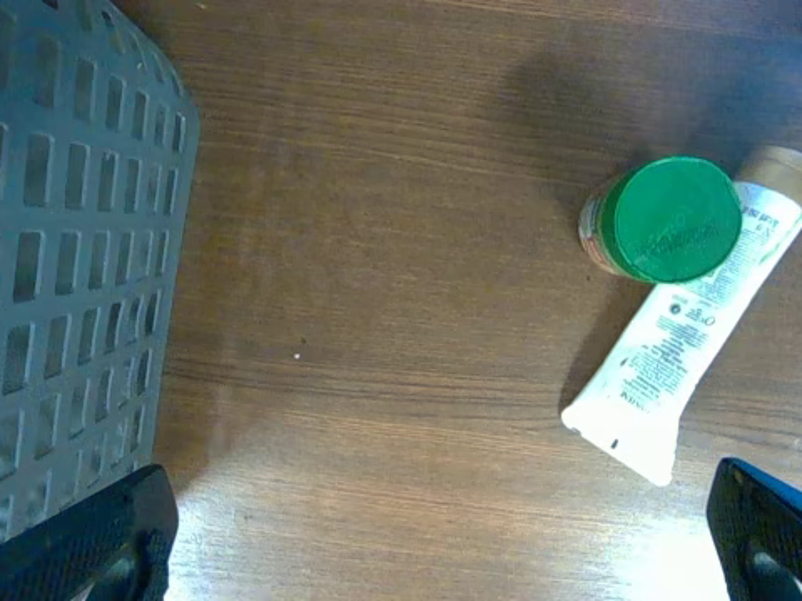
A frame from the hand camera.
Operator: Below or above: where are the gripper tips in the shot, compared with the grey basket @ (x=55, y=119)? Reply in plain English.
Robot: The gripper tips appear below the grey basket @ (x=55, y=119) in the shot.
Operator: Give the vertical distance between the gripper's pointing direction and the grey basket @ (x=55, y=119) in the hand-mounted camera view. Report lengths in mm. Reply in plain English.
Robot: Target offset 44 millimeters up.
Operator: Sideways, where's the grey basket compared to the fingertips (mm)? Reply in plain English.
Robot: From here, 152 millimeters left.
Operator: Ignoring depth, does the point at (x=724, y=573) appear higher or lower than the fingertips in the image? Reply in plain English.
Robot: The point at (x=724, y=573) is lower in the image.
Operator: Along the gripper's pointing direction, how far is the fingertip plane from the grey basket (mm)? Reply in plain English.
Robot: The grey basket: 147 millimeters.
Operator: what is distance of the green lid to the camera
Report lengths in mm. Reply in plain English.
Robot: Looks like 276 millimeters.
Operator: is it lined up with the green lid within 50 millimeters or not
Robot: no
